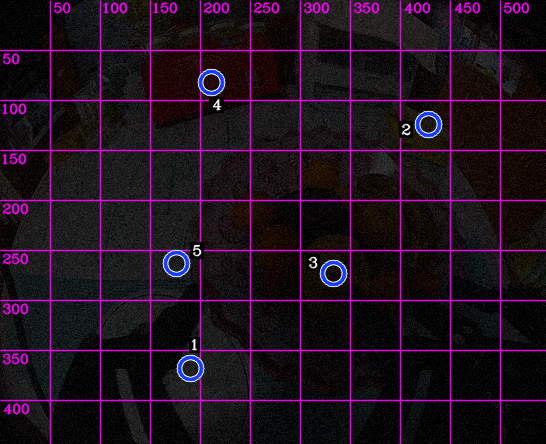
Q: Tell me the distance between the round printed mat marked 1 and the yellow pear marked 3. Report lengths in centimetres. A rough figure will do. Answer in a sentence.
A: A string stretched from the round printed mat marked 1 to the yellow pear marked 3 would measure 16 centimetres.
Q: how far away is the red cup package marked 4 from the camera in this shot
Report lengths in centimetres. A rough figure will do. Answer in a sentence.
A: The red cup package marked 4 is at a depth of 32 centimetres.
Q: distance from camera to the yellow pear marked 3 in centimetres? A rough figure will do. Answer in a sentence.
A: The yellow pear marked 3 appears at a camera distance of 15 centimetres.
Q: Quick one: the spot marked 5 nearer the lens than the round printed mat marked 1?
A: no
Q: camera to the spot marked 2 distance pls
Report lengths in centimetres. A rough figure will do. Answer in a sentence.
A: The camera sees the spot marked 2 at a depth of 27 centimetres.
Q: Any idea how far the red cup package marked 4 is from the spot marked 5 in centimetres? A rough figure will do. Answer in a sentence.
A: The red cup package marked 4 and the spot marked 5 sit about 34 centimetres from each other.
